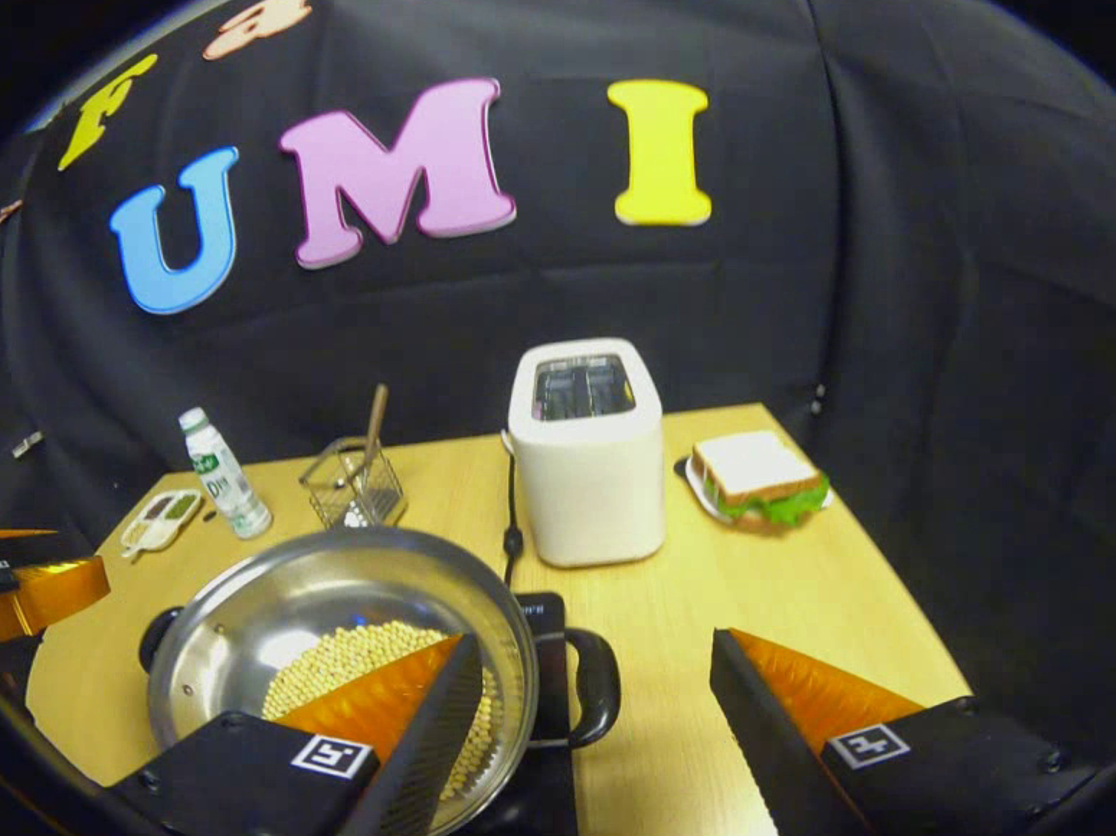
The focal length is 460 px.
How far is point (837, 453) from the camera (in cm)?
85.5
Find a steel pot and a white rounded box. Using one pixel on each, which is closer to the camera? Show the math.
Steel pot: pixel (340, 579), depth: about 29.5 cm
White rounded box: pixel (591, 453), depth: about 33.9 cm
Compare the depths: 29.5 < 33.9
Closer: steel pot
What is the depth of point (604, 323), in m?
0.750
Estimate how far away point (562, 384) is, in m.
0.428
